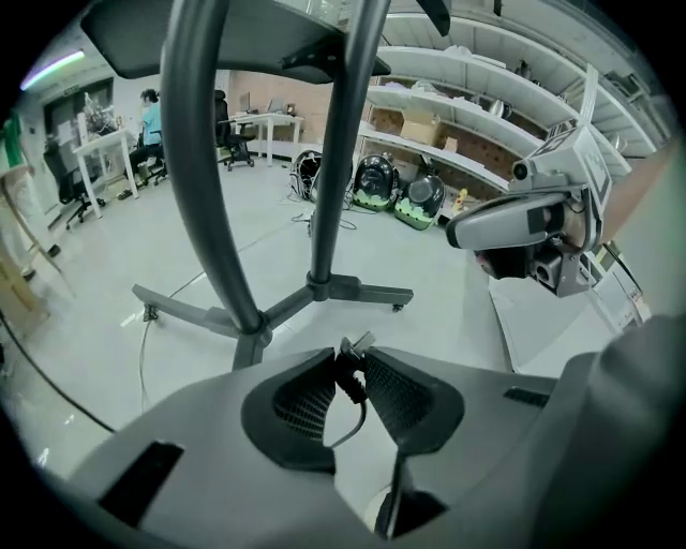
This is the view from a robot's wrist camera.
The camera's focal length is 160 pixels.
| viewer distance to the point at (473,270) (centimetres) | 89.3 |
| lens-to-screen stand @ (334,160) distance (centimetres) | 21.9 |
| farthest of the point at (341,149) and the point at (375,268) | point at (375,268) |
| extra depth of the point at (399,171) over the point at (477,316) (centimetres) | 62.8 |
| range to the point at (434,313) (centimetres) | 58.1 |
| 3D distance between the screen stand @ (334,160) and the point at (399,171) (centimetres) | 131.1 |
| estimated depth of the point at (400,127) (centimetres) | 147.4 |
